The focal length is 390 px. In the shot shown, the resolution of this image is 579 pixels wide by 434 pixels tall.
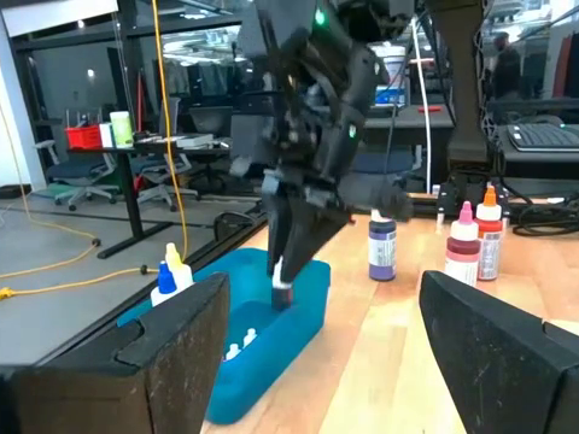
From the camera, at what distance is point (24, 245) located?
3.19m

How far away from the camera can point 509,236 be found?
0.63 meters

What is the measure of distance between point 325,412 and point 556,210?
1.919ft

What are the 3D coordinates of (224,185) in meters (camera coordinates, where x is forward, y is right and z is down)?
(3.872, -0.637, -0.315)

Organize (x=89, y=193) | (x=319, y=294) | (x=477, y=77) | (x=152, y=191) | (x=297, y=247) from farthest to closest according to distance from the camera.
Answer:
(x=89, y=193) > (x=152, y=191) > (x=477, y=77) > (x=319, y=294) > (x=297, y=247)

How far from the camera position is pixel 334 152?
309 mm

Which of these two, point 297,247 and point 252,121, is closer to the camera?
point 252,121

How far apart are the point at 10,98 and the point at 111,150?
8.798 ft

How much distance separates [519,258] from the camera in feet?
1.83

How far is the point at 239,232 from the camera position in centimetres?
68.3

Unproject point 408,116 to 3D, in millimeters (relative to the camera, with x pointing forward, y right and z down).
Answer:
(1117, 340, -289)

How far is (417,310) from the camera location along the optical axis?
1.464ft

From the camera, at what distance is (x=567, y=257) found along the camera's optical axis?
54.7 centimetres

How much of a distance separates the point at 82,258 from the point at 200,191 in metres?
1.37

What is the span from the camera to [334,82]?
0.30 m

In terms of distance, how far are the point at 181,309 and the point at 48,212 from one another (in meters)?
4.67

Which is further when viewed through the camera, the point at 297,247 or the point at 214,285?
the point at 297,247

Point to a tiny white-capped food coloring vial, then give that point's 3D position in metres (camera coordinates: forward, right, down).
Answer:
[281,287], at (0.346, -0.007, 0.062)
